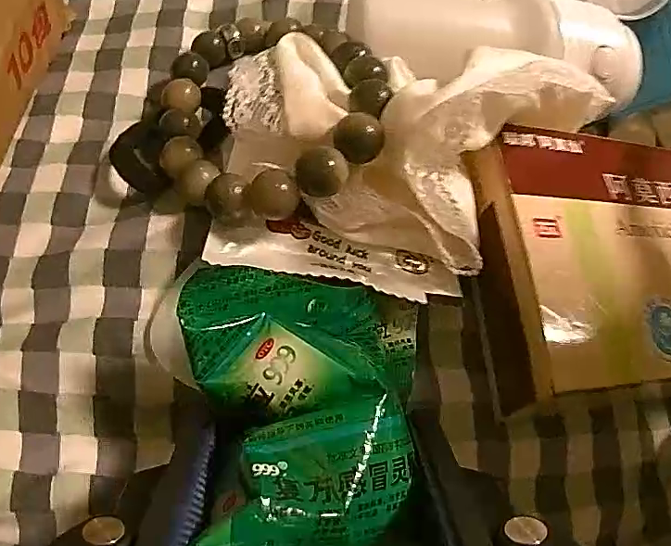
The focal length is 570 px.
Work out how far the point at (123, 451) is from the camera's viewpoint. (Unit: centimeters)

11.9 centimetres

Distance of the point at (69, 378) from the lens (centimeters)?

12.2 centimetres

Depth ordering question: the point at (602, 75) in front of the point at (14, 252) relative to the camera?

no

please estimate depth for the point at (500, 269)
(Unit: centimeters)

13.2 centimetres

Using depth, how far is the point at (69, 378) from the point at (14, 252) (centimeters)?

3.8 centimetres

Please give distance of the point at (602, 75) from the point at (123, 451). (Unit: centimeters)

17.1 centimetres

